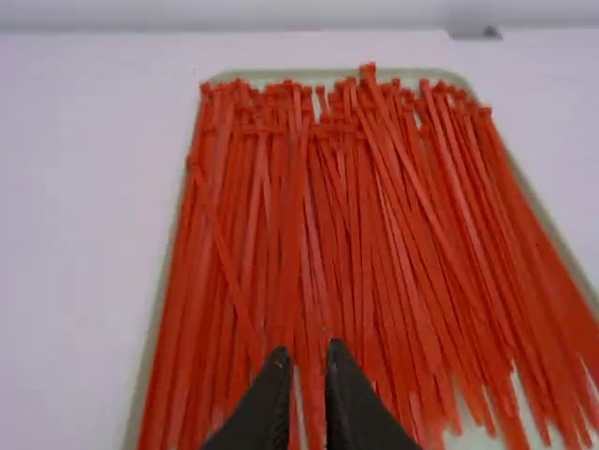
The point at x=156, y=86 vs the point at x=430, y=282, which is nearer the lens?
the point at x=430, y=282
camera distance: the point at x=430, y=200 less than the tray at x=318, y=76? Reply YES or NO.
YES
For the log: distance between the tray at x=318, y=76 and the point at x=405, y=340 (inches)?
11.2 inches
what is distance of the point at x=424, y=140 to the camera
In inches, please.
12.4 inches
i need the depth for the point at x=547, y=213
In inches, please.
10.6 inches
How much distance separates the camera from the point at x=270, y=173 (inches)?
11.1 inches
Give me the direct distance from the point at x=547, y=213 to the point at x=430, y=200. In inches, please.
3.5 inches
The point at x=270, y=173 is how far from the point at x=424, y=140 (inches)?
5.4 inches
